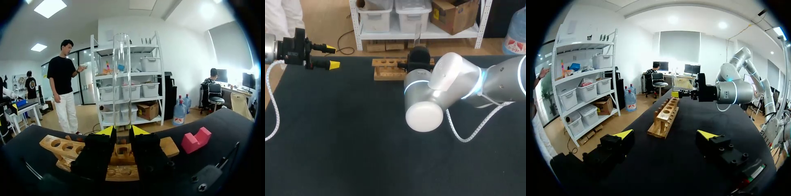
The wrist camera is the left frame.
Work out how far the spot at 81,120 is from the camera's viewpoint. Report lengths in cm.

199.7 centimetres

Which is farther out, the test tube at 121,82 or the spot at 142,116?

the spot at 142,116

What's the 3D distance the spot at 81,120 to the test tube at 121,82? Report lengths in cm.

231.0 centimetres

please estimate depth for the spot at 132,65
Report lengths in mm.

1744 millimetres

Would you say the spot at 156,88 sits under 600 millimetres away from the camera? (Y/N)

N

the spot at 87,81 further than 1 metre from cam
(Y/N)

Y

